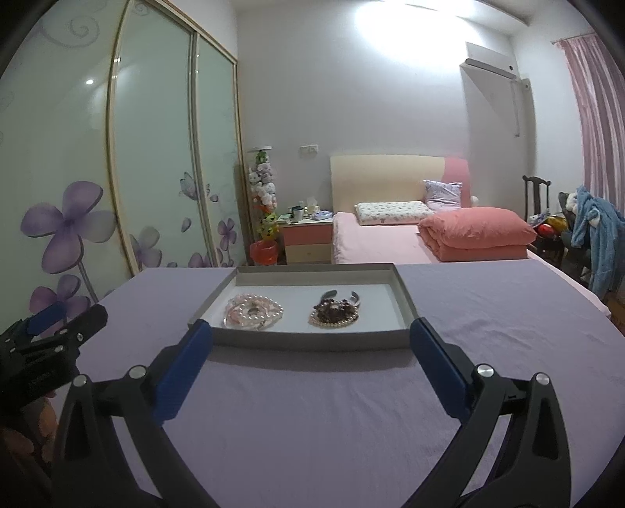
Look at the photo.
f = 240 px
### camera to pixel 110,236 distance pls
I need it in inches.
28.7

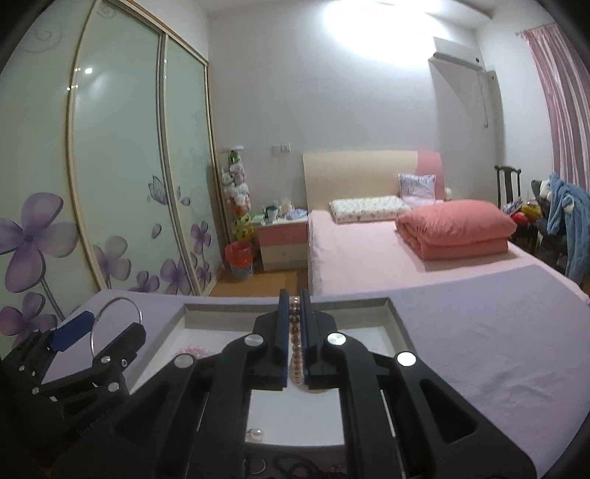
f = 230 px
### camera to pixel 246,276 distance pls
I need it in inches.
78.9

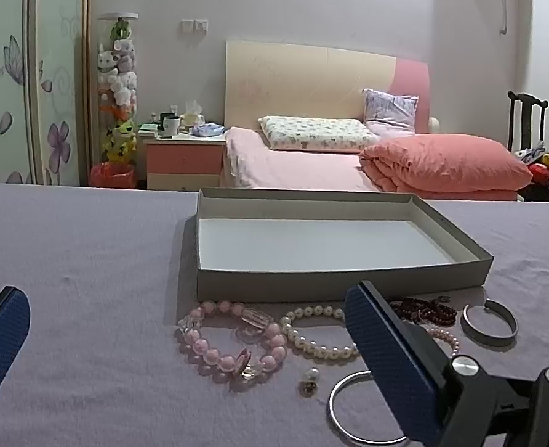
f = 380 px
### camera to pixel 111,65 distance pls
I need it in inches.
73.7

